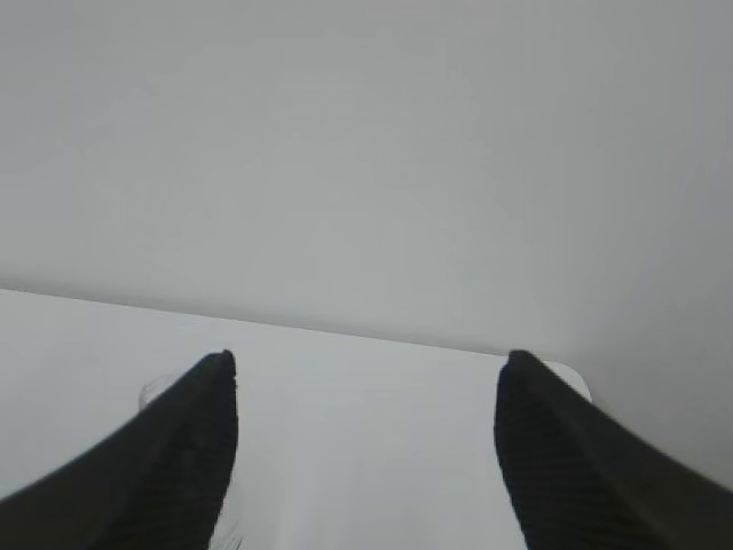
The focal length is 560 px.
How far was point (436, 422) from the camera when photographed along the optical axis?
1.829 ft

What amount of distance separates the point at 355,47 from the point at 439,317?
0.313 m

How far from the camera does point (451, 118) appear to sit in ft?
1.672

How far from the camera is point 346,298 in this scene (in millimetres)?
645

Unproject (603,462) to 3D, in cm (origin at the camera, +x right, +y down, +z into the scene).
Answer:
(3.2, 2.9, 7.8)

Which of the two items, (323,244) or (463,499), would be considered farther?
(323,244)

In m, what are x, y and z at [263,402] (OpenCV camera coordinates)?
(-0.104, 0.147, 0.559)

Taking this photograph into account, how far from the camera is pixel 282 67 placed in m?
0.499

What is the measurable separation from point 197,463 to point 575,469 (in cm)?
5.9

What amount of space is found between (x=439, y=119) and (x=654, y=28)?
7.17 inches

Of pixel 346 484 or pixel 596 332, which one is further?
pixel 596 332

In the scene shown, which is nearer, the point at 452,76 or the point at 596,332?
the point at 452,76

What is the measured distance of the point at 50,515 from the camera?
0.067m

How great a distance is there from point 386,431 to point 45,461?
0.975 feet

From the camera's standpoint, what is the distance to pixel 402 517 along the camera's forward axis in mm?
464

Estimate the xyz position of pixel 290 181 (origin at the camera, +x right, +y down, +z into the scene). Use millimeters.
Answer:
(-80, -74, 568)

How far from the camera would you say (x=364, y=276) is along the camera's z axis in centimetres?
62.5

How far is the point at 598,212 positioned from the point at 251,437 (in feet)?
1.287

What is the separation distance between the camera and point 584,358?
2.138ft

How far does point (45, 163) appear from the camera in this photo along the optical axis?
59.2 centimetres

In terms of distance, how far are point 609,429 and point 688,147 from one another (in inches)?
19.44
